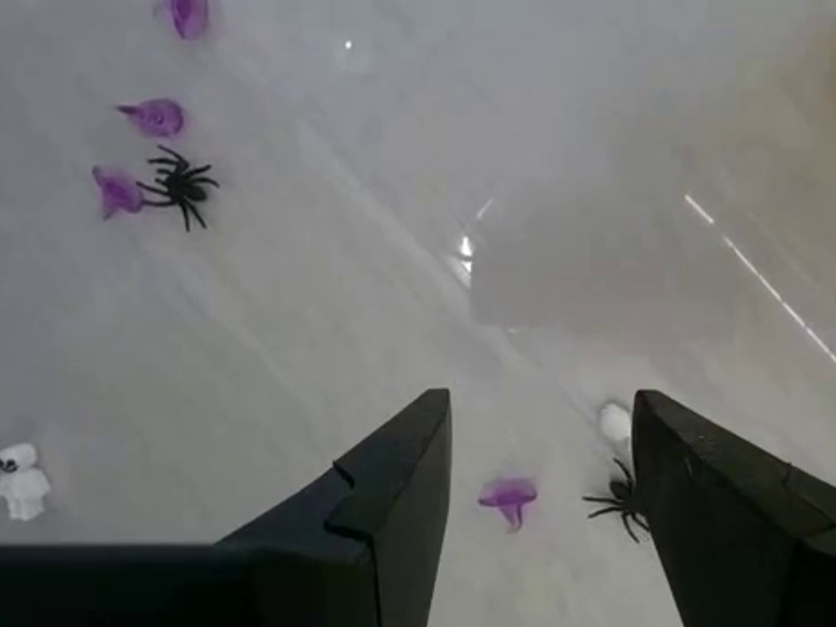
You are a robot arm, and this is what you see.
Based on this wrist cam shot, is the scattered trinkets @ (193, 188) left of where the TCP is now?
Yes
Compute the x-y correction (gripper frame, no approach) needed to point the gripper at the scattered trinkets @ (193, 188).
Left 5.4 inches, then up 0.9 inches
